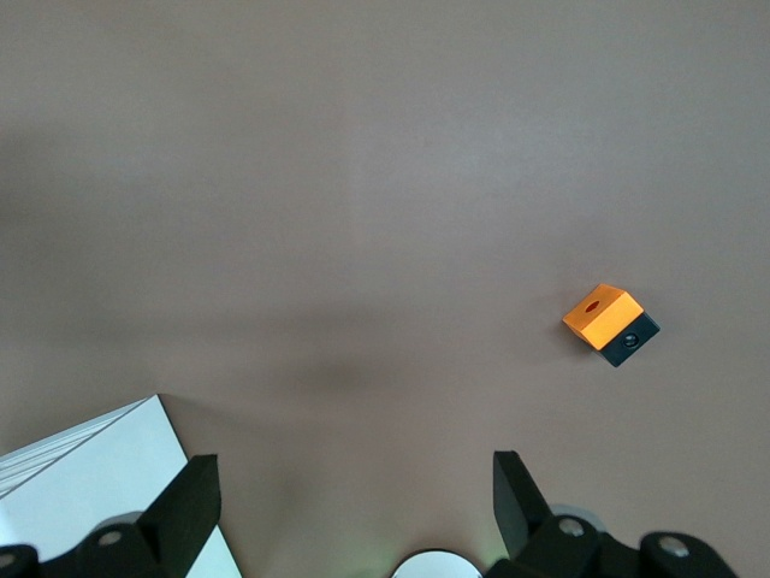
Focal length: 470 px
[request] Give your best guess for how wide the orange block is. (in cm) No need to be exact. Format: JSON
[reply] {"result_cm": 8}
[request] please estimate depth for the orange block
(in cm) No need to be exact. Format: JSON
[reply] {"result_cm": 55}
